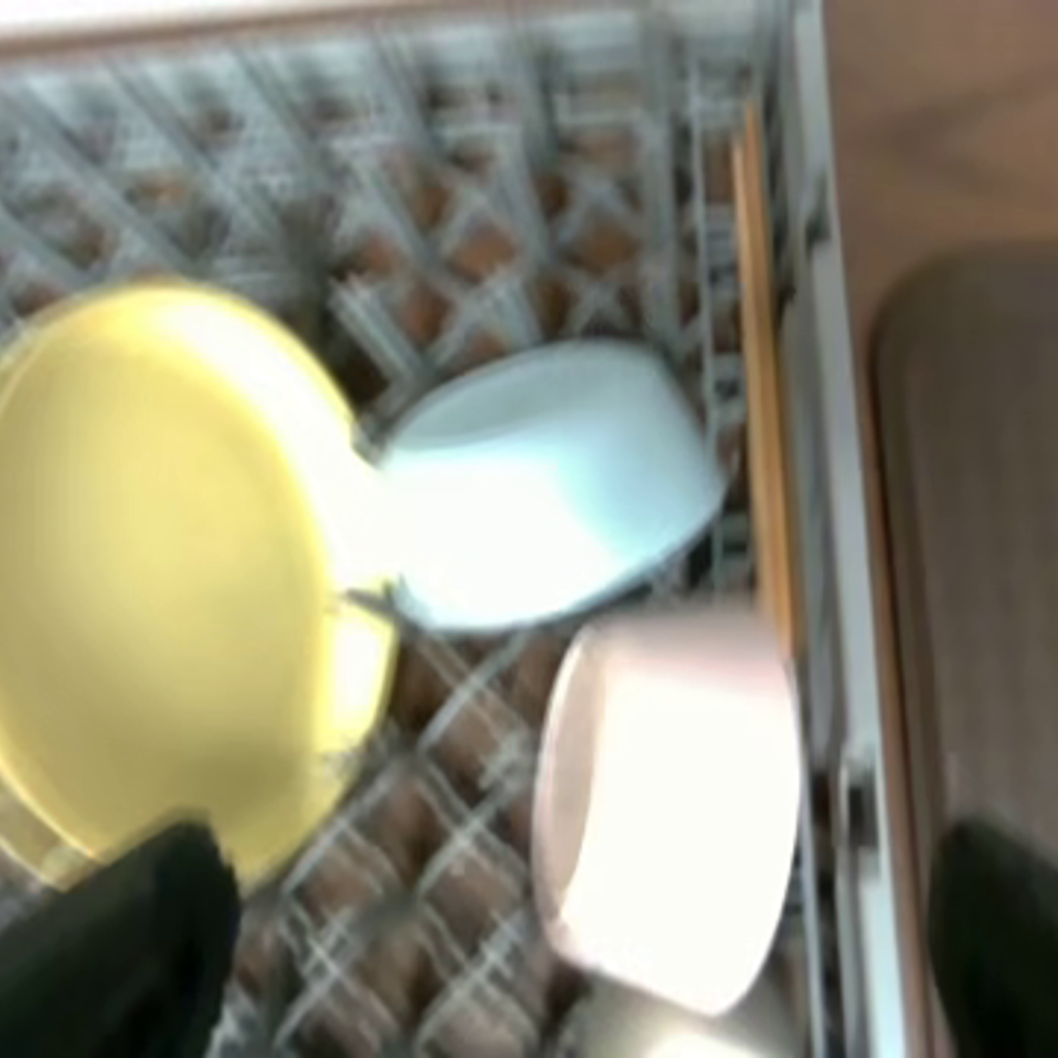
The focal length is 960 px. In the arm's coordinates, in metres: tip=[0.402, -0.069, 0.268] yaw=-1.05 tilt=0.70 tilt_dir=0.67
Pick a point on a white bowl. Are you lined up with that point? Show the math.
White bowl: at (677, 794)
Spot straight below the gripper: (637, 802)
Gap right in the picture ≈ 0.010 m
Gap up in the picture ≈ 0.002 m
Picture right, in the arm's axes = (cos(yaw), sin(yaw)) = (cos(-1.05), sin(-1.05)) = (0.498, -0.867)
Picture up, in the arm's axes = (-sin(yaw), cos(yaw)) = (0.867, 0.498)
Move = gap right × picture right + gap up × picture up = 0.010 × (0.498, -0.867) + 0.002 × (0.867, 0.498) = (0.007, -0.008) m
Goal = tip + move = (0.402, -0.069) + (0.007, -0.008) = (0.409, -0.077) m
Distance to move = √(0.007² + (-0.008)²) = 0.011 m
Lined up (within 0.02 m)? 0.011 < 0.02, so yes
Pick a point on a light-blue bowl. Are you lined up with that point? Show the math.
Light-blue bowl: at (545, 486)
Spot straight below the gripper: (637, 802)
Gap right in the picture ≈ -0.026 m
Gap up in the picture ≈ 0.087 m
Picture right, in the arm's axes = (cos(yaw), sin(yaw)) = (cos(-1.05), sin(-1.05)) = (0.498, -0.867)
Picture up, in the arm's axes = (-sin(yaw), cos(yaw)) = (0.867, 0.498)
Move = gap right × picture right + gap up × picture up = -0.026 × (0.498, -0.867) + 0.087 × (0.867, 0.498) = (0.062, 0.066) m
Goal = tip + move = (0.402, -0.069) + (0.062, 0.066) = (0.464, -0.003) m
Distance to move = √(0.062² + 0.066²) = 0.091 m
Lined up (within 0.02 m)? 0.091 ≥ 0.02, so no
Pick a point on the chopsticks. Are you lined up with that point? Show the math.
Chopsticks: at (756, 354)
Spot straight below the gripper: (637, 802)
Gap right in the picture ≈ 0.040 m
Gap up in the picture ≈ 0.150 m
Picture right, in the arm's axes = (cos(yaw), sin(yaw)) = (cos(-1.05), sin(-1.05)) = (0.498, -0.867)
Picture up, in the arm's axes = (-sin(yaw), cos(yaw)) = (0.867, 0.498)
Move = gap right × picture right + gap up × picture up = 0.040 × (0.498, -0.867) + 0.150 × (0.867, 0.498) = (0.150, 0.040) m
Goal = tip + move = (0.402, -0.069) + (0.150, 0.040) = (0.552, -0.029) m
Distance to move = √(0.150² + 0.040²) = 0.155 m
Lined up (within 0.02 m)? 0.155 ≥ 0.02, so no
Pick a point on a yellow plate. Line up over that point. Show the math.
Yellow plate: at (151, 574)
Spot straight below the gripper: (637, 802)
Gap right in the picture ≈ -0.154 m
Gap up in the picture ≈ 0.067 m
Picture right, in the arm's axes = (cos(yaw), sin(yaw)) = (cos(-1.05), sin(-1.05)) = (0.498, -0.867)
Picture up, in the arm's axes = (-sin(yaw), cos(yaw)) = (0.867, 0.498)
Move = gap right × picture right + gap up × picture up = -0.154 × (0.498, -0.867) + 0.067 × (0.867, 0.498) = (-0.019, 0.167) m
Goal = tip + move = (0.402, -0.069) + (-0.019, 0.167) = (0.383, 0.098) m
Distance to move = √((-0.019)² + 0.167²) = 0.168 m
Lined up already (within 0.02 m)? 0.168 ≥ 0.02, so no
